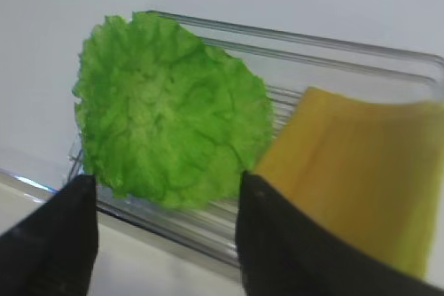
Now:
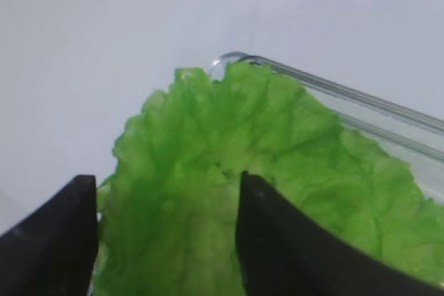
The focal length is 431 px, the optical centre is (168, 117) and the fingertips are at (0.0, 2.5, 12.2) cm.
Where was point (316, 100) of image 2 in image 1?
[187, 31]
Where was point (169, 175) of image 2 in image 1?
[111, 72]
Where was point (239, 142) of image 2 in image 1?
[148, 57]
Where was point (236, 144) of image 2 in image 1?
[146, 58]
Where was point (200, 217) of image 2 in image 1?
[133, 99]
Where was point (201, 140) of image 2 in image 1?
[126, 55]
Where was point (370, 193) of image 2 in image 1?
[225, 78]
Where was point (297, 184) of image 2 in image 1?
[186, 79]
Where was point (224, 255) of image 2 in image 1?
[150, 121]
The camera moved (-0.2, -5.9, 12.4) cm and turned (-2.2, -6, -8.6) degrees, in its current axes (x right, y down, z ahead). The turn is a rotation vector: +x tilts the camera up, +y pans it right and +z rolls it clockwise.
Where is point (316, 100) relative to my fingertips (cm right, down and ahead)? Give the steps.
Match in image 1: (187, 31)
Lens distortion: small
With the camera's turn undone = (187, 31) rotated by (2.2, 6, 8.6) degrees = (247, 20)
Shift in y = 20 − 100 = -80 px
Pixels from centre = 20 − 117 = -97 px
Depth = (focal length × move down − pixels from centre × move ahead) ÷ shift = (431 × (-5.9) − (-97) × 12.4) ÷ (-80) = (-2542.9 − (-1202.8)) ÷ (-80) = -1340.1 ÷ (-80) = 16.8 cm
Right of the camera = (x − centre x) × depth ÷ focal length = (316 − 168) × 16.8 ÷ 431 = 5.8 cm
Down from the camera = (y − centre y) × depth ÷ focal length = (100 − 117) × 16.8 ÷ 431 = -0.7 cm
From the fingertips = (right, down, depth) − fingertips = (5.8, -0.7, 16.8) − (0.0, 2.5, 12.2) = (5.8, -3.2, 4.6) cm
Would the fingertips close on that exact spot? no
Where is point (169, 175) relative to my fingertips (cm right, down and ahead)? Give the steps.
Match in image 1: (111, 72)
Lens distortion: small
With the camera's turn undone = (111, 72) rotated by (2.2, 6, 8.6) degrees = (165, 51)
Shift in y = 51 − 175 = -124 px
Pixels from centre = 51 − 117 = -66 px
Depth = (focal length × move down − pixels from centre × move ahead) ÷ shift = (431 × (-5.9) − (-66) × 12.4) ÷ (-124) = (-2542.9 − (-818.4)) ÷ (-124) = -1724.5 ÷ (-124) = 13.9 cm
Right of the camera = (x − centre x) × depth ÷ focal length = (169 − 168) × 13.9 ÷ 431 = 0.0 cm
Down from the camera = (y − centre y) × depth ÷ focal length = (175 − 117) × 13.9 ÷ 431 = 1.9 cm
From the fingertips = (right, down, depth) − fingertips = (0.0, 1.9, 13.9) − (0.0, 2.5, 12.2) = (0.0, -0.6, 1.7) cm
Would the fingertips close on that exact spot? no
